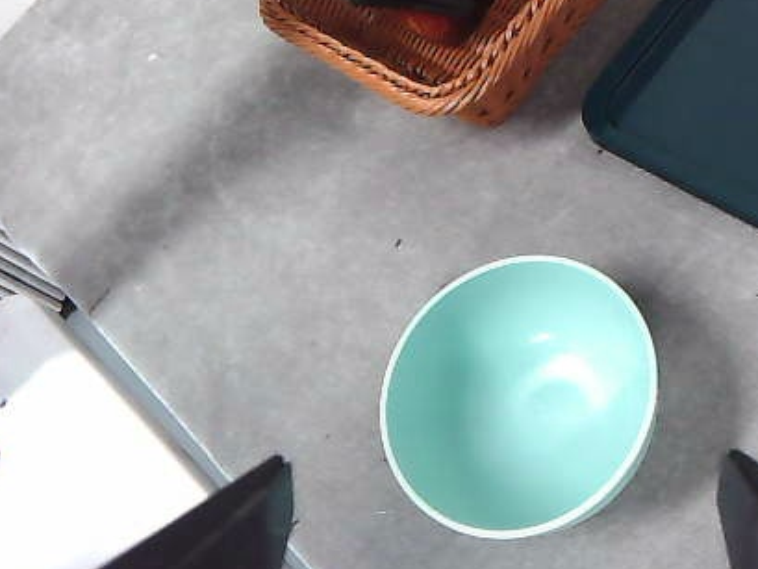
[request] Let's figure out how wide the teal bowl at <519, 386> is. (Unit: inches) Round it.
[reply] 4 inches.
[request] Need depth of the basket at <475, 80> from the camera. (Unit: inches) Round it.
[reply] 16 inches.
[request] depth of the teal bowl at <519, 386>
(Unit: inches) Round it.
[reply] 15 inches.
